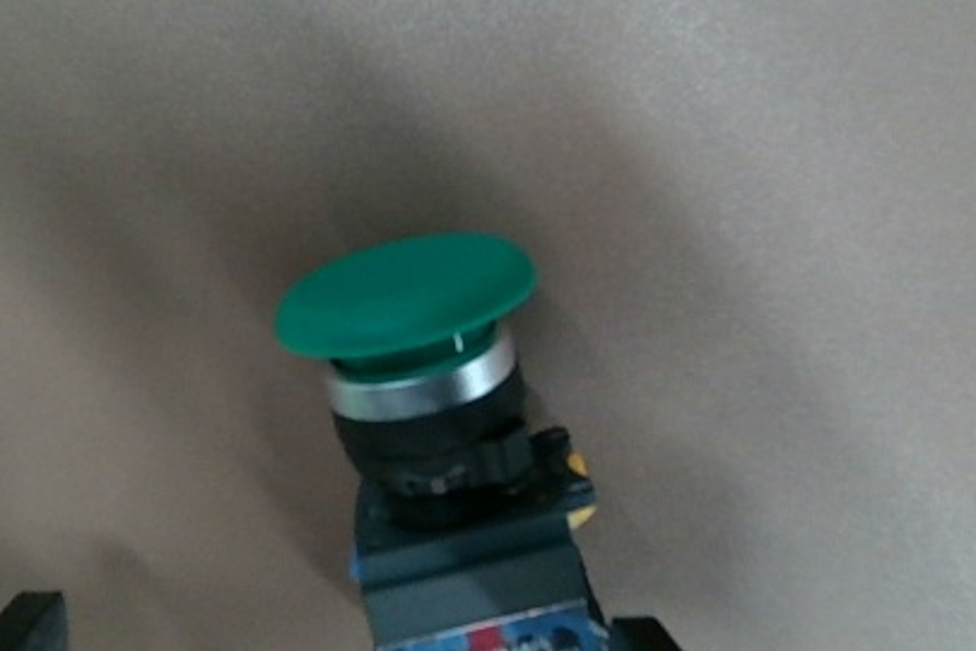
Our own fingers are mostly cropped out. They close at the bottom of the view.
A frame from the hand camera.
fingertip-to-button at (415, 399) distance: 2.0 inches
